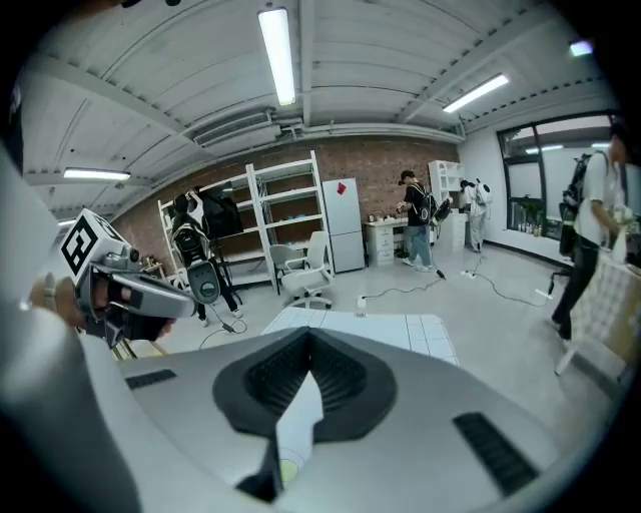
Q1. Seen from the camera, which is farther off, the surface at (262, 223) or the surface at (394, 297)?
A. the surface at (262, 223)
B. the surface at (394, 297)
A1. A

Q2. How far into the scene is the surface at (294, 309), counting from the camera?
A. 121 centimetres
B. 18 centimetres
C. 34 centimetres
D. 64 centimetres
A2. D

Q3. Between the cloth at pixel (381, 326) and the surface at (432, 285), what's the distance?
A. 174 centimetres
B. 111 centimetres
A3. A

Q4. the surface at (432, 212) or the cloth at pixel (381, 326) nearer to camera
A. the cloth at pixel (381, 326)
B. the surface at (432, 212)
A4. A

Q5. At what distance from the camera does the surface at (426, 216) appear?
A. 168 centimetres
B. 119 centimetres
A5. A

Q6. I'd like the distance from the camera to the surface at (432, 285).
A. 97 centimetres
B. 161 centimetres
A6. B

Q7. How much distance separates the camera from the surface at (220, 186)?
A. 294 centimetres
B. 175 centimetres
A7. B

